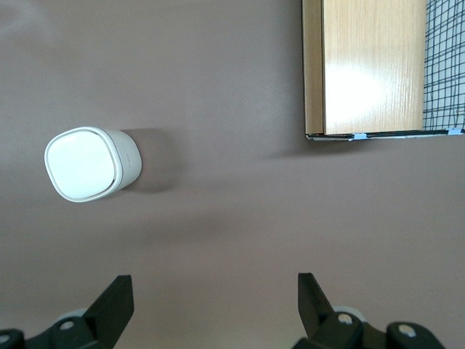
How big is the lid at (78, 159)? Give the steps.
Physical span ≈ 12.0 cm
Opposite edges: (68, 132), (92, 195)
Apparent span = √((92 - 68)² + (195 - 132)²) = 67 px
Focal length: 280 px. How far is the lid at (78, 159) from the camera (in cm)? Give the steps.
Depth = focal length × physical span / apparent span = 280 × 12.0 / 67 = 50.1 cm
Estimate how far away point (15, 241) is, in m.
0.67
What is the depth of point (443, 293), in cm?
65.4
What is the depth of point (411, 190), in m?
0.62
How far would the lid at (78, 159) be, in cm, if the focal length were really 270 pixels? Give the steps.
Depth = focal length × physical span / apparent span = 270 × 12.0 / 67 = 48.4 cm
